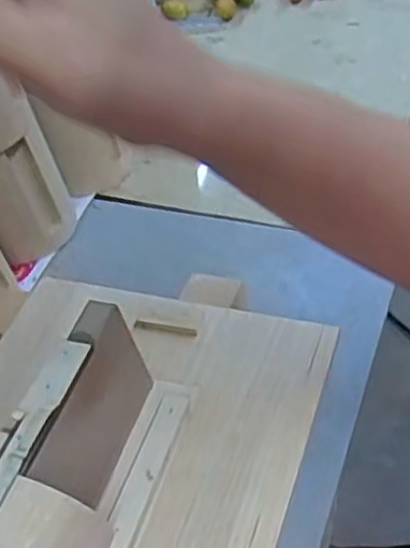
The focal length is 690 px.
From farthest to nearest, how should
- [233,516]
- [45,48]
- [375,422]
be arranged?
[375,422] > [233,516] > [45,48]

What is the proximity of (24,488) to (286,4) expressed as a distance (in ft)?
2.00

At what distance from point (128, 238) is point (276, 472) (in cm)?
26.4

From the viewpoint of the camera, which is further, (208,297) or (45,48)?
(208,297)

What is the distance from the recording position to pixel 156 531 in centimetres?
35.3

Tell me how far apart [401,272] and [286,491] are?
13.9cm

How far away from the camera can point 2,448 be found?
30.8 centimetres

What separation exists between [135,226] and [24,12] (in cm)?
33.5

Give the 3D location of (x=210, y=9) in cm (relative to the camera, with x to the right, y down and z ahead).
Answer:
(0.9, -27.5, 74.5)

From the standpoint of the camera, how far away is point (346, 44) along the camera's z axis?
682 millimetres

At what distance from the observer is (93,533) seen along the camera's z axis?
0.989 feet

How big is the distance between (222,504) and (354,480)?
0.78 metres

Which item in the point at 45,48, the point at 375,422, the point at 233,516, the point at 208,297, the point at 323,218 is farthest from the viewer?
the point at 375,422

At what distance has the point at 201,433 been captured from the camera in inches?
15.26

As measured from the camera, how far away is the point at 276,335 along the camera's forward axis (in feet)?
1.39

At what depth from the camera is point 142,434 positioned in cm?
38.1

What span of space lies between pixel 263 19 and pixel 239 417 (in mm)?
489

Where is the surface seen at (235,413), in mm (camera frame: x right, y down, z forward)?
(18, 80, 393)

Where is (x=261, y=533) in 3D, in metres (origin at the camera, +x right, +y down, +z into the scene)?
(0.029, 0.134, 0.350)

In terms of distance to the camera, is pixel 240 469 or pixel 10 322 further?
pixel 10 322

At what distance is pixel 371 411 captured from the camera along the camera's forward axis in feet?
3.72

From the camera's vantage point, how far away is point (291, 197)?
11.02 inches

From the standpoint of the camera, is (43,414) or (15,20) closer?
(15,20)
